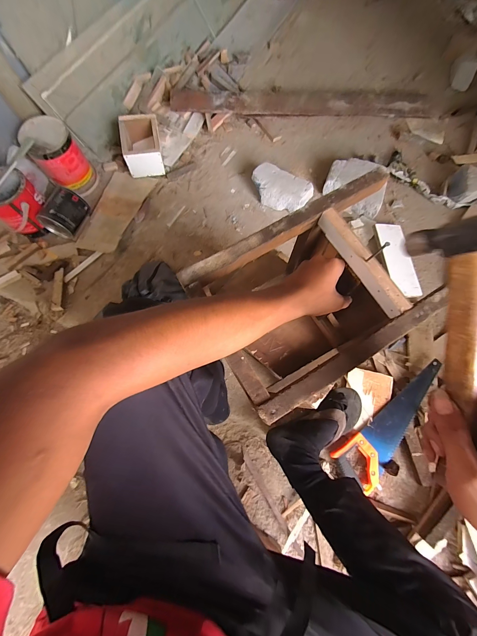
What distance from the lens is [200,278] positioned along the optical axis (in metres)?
0.33

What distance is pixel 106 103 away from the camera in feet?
3.22

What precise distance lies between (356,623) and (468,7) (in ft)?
7.62

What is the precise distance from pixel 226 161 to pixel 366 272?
34.89 inches

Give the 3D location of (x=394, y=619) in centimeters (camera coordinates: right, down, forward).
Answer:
(24.9, 48.0, 40.7)

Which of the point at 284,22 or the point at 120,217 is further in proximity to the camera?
the point at 284,22

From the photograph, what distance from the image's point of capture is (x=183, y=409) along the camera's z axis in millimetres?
298

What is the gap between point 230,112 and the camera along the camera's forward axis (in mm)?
1033

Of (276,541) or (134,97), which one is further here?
(134,97)

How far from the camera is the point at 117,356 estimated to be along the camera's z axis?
0.607 ft

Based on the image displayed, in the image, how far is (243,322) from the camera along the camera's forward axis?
0.26m

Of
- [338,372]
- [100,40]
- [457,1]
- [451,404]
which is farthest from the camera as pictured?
[457,1]

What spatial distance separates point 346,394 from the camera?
0.69 metres

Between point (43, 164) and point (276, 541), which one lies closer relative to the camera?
point (276, 541)

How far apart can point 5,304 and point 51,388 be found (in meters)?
0.94

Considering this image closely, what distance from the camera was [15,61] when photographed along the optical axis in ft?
2.65

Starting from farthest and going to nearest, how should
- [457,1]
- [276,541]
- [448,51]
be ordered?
[457,1] → [448,51] → [276,541]

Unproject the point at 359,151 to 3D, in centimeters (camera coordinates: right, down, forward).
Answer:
(47.6, -65.7, 101.0)

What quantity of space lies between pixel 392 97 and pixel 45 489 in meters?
1.60

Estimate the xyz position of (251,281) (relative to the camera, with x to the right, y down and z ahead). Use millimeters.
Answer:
(31, -86, 604)

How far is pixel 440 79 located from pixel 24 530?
1805 mm

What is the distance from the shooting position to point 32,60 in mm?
839

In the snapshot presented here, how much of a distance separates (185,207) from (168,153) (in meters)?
0.26
